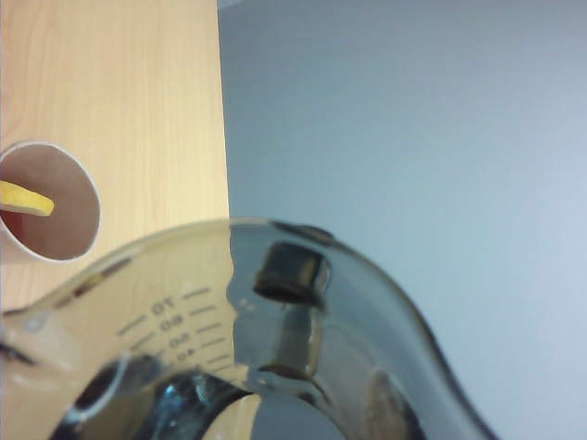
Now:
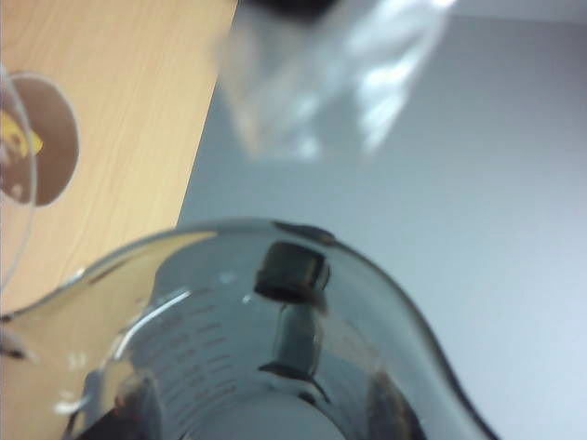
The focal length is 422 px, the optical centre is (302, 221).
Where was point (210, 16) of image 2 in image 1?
[194, 29]
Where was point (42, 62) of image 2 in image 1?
[50, 129]
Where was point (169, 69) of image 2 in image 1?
[172, 93]
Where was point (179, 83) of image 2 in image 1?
[185, 103]
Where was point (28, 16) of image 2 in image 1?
[22, 92]
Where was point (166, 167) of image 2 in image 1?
[200, 186]
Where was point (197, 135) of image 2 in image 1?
[220, 145]
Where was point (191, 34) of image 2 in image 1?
[181, 53]
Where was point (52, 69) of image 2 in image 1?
[62, 131]
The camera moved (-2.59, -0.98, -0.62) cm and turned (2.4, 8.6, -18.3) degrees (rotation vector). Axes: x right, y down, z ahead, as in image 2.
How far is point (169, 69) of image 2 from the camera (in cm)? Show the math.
In image 1: (172, 93)
Lens distortion: small
Without the rotation = (172, 93) rotated by (-2.4, -8.6, 18.3) degrees = (149, 60)
Disparity in x = 149 - 169 = -20 px
Pixels from centre = 149 - 302 = -153 px
Depth = (focal length × move right - pixels from centre × move ahead) / disparity = (422 × (-2.59) - (-153) × (-0.62)) / (-20) = (-1092.98 - 94.86) / (-20) = -1187.84 / (-20) = 59.4 cm
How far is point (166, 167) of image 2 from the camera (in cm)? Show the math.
In image 1: (200, 186)
Lens distortion: small
Without the rotation = (200, 186) rotated by (-2.4, -8.6, 18.3) degrees = (146, 160)
Disparity in x = 146 - 166 = -20 px
Pixels from centre = 146 - 302 = -156 px
Depth = (focal length × move right - pixels from centre × move ahead) / disparity = (422 × (-2.59) - (-156) × (-0.62)) / (-20) = (-1092.98 - 96.72) / (-20) = -1189.7 / (-20) = 59.5 cm
